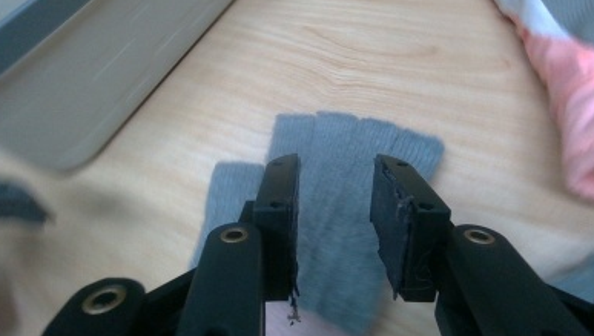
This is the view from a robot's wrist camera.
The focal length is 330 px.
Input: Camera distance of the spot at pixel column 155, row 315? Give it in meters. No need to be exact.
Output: 0.06 meters
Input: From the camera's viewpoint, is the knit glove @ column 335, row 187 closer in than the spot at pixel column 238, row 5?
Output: Yep
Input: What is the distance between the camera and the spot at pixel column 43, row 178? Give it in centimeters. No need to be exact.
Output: 23 centimeters
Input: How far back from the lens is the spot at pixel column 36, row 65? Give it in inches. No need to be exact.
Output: 7 inches
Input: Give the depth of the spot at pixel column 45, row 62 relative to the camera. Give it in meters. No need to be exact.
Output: 0.18 meters
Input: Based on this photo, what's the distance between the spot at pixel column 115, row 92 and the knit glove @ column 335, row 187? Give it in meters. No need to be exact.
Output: 0.16 meters
